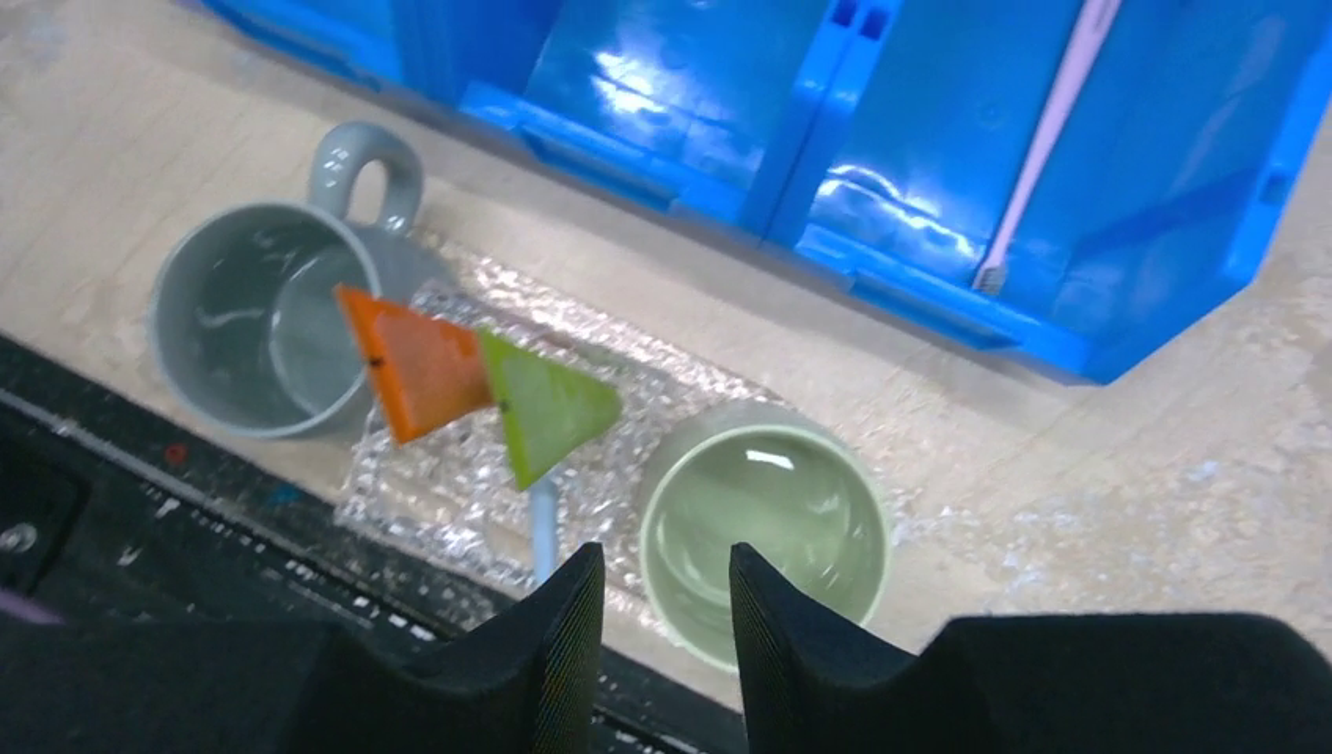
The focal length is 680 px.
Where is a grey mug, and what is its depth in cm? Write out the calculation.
Position in the image: (256, 354)
Edge pixels: (177, 397), (411, 229)
Span in the image = √((411 - 177)² + (397 - 229)²) = 288 px
Real span ≈ 12.0 cm
Distance from the camera = focal length × real span / span in the image = 680 × 12.0 / 288 = 28.3 cm
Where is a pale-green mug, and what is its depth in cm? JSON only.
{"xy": [756, 479], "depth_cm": 32.6}
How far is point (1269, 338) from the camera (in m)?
0.325
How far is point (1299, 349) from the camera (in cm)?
32.5
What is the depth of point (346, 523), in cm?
25.2
